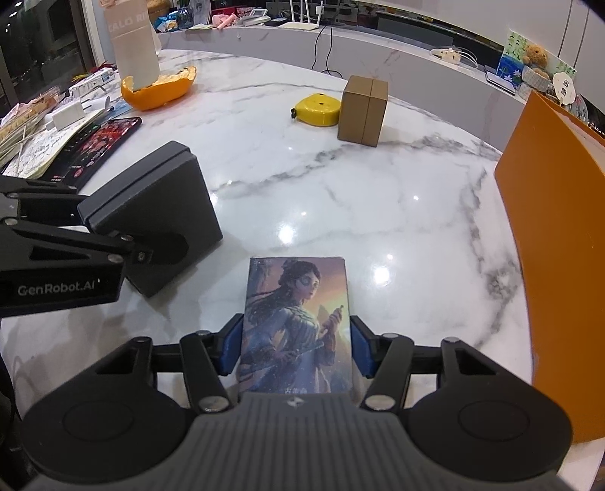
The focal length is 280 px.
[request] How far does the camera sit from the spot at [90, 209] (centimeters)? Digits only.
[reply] 11.8
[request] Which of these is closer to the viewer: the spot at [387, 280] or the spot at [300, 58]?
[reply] spot at [387, 280]
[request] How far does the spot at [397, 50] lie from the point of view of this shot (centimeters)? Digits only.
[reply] 96.1
